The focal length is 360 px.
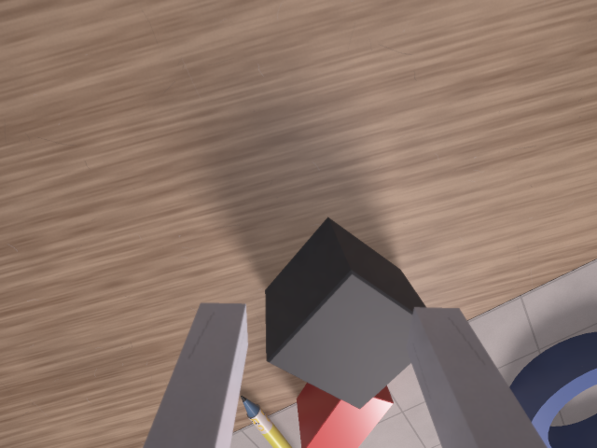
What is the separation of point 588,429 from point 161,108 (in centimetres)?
35.6

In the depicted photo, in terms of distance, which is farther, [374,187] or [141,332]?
[141,332]

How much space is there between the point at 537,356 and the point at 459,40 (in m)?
0.21

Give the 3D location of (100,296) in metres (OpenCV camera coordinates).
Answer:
(-0.105, 0.038, 0.189)

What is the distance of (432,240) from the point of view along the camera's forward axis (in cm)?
19.5

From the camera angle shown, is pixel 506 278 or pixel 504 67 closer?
pixel 504 67

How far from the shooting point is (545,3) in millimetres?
153

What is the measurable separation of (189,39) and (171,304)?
0.13 m

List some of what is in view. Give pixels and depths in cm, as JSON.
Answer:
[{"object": "block", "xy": [337, 418], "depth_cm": 19.1}, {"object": "cube", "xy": [340, 316], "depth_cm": 14.2}]

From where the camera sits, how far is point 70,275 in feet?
0.60

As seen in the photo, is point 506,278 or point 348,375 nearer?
point 348,375

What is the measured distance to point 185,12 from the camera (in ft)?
0.47

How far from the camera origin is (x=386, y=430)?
0.25 m

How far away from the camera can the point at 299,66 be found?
0.504 ft

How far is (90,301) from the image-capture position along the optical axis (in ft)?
0.62

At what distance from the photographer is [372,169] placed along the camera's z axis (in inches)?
6.90

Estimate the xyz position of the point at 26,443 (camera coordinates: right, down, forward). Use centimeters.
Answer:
(-17.2, 13.9, 22.7)

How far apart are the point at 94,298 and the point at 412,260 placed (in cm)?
17.3
